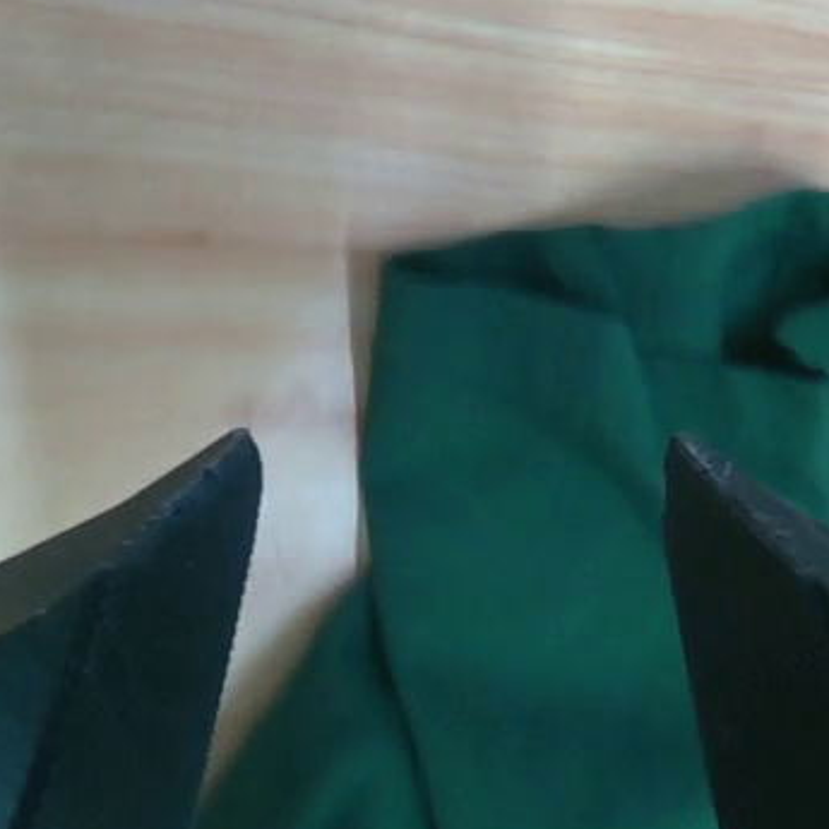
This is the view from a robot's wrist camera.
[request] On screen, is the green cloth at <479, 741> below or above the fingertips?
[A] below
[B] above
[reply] A
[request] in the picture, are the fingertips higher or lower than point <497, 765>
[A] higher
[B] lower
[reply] A
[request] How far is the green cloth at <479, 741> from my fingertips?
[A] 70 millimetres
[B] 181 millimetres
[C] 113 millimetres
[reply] C
